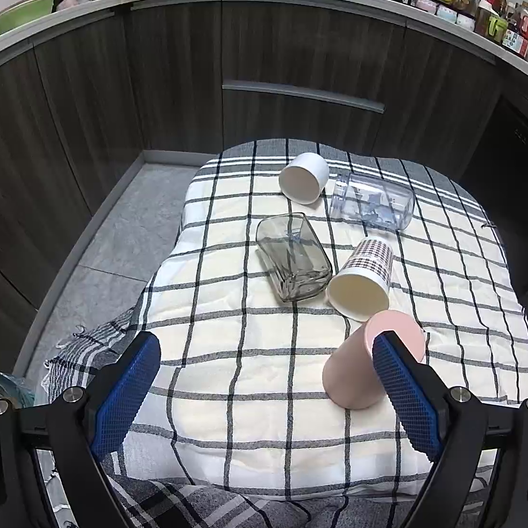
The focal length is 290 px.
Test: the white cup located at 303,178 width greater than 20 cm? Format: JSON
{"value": false}
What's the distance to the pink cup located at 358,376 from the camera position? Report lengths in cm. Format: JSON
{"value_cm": 22.4}
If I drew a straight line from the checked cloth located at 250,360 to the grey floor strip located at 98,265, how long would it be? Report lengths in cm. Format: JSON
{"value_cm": 87.2}
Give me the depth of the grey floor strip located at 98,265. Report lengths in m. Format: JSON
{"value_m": 0.938}
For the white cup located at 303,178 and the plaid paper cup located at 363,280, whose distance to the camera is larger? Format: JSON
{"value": "white cup"}
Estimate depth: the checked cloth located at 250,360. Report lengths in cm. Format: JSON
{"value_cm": 30.0}
